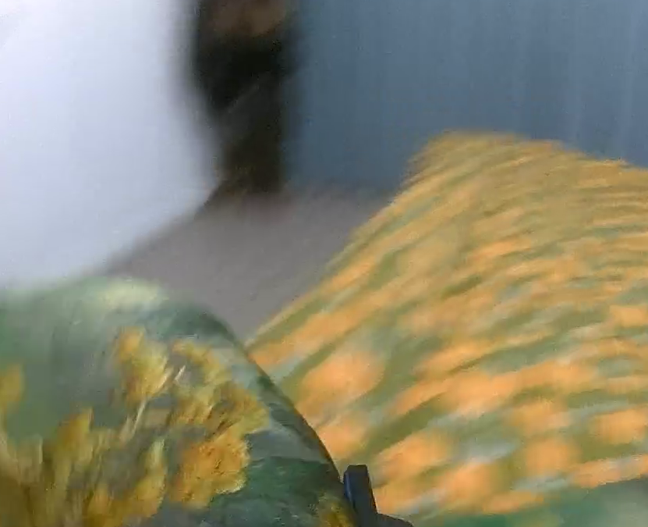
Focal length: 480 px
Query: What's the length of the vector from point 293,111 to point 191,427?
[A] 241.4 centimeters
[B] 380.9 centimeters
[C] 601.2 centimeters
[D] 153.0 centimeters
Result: A
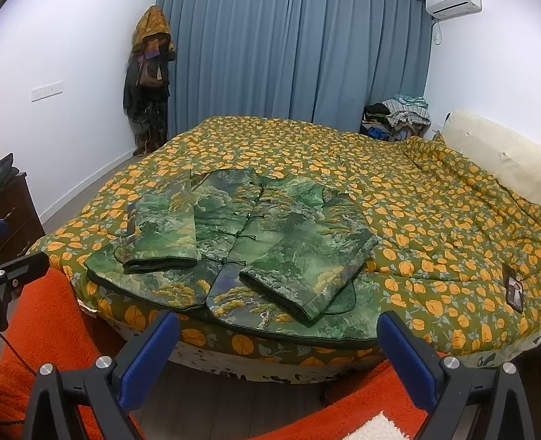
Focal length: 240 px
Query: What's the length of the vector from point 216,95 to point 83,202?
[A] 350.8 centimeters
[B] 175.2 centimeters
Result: B
